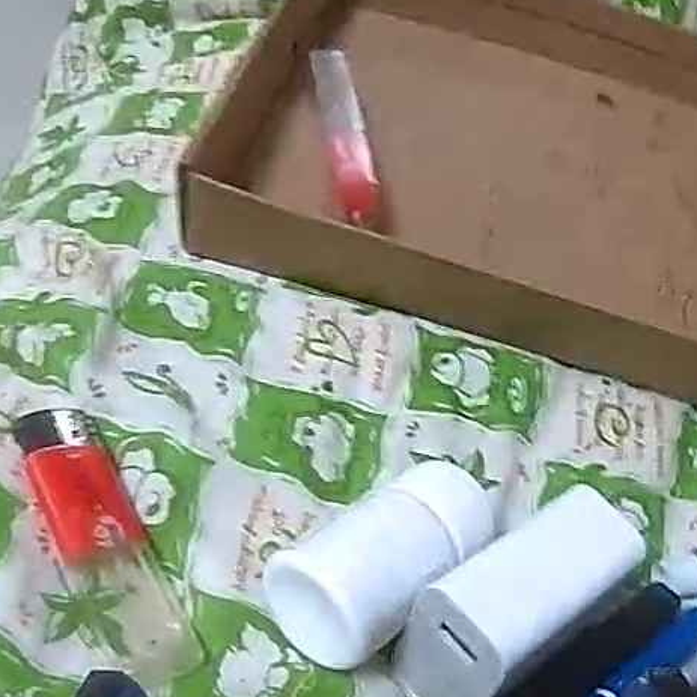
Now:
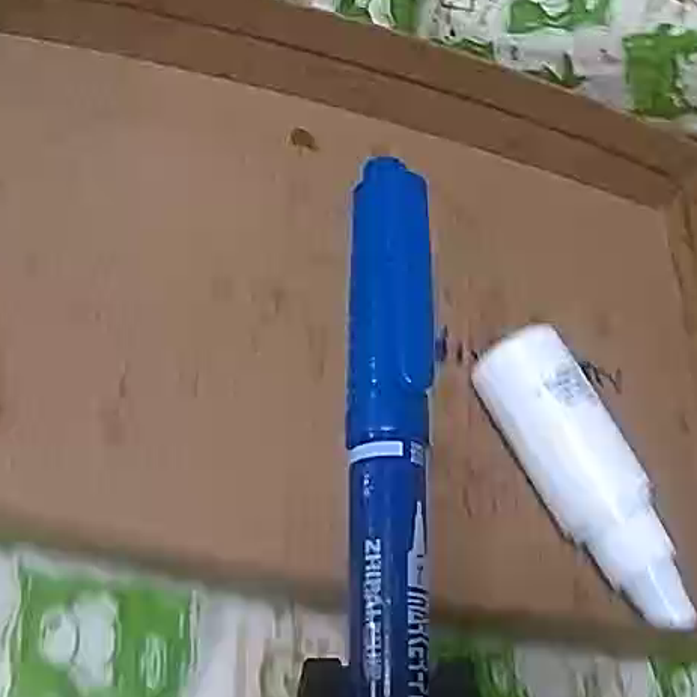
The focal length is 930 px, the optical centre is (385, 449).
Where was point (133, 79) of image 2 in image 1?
[472, 48]
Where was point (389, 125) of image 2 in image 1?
[666, 99]
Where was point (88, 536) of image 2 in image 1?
[500, 283]
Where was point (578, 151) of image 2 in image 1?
out of view
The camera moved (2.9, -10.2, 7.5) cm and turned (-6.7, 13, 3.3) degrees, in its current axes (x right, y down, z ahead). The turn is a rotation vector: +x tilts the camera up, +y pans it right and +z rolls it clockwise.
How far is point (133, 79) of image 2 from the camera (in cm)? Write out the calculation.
Match in image 1: (472, 48)
Lens distortion: too large to triangulate
Depth: about 30.7 cm
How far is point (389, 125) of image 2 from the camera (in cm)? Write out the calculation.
Match in image 1: (666, 99)
Lens distortion: too large to triangulate
Depth: about 33.6 cm
